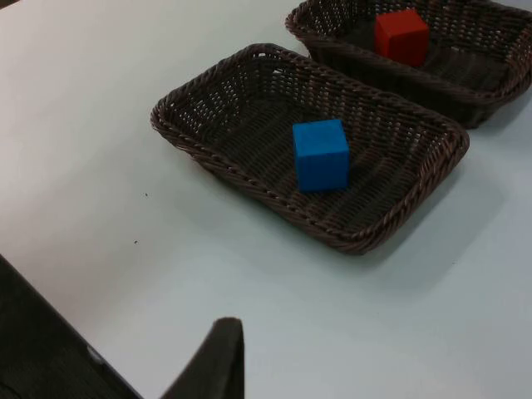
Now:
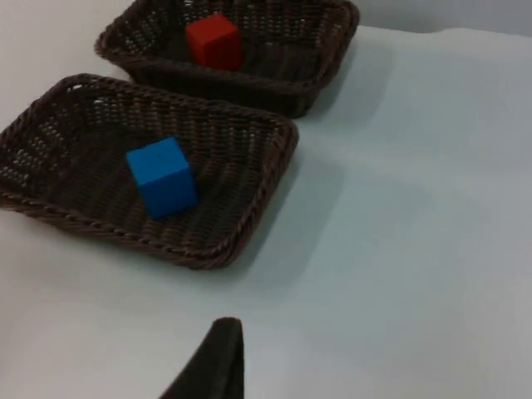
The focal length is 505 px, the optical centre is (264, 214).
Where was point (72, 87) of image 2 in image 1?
[257, 54]
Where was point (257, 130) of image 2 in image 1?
[424, 130]
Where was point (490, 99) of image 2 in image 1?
out of view
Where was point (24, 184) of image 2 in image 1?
[197, 132]
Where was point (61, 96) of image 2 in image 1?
[246, 60]
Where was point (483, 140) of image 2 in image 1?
out of view
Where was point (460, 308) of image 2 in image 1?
out of view
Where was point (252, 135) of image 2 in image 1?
[417, 135]
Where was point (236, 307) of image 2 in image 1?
[360, 295]
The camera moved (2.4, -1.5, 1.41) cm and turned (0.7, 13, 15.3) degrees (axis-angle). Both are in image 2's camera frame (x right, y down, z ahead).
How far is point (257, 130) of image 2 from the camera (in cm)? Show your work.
Match in image 1: (424, 130)
Lens distortion: small
With the camera's turn undone = (424, 130) rotated by (-0.7, -13, -15.3) degrees = (280, 117)
Parallax in x = 280 − 257 = 23 px
Pixels from centre = 280 − 264 = 16 px
Depth = (focal length × move right − pixels from centre × move ahead) ÷ parallax = (505 × 2.4 − 16 × 1.41) ÷ 23 = (1212 − 22.56) ÷ 23 = 1189.44 ÷ 23 = 51.7 cm
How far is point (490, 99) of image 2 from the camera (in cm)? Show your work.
Match in image 1: out of view, so can't triangulate
Estimated depth ≈ 60.0 cm
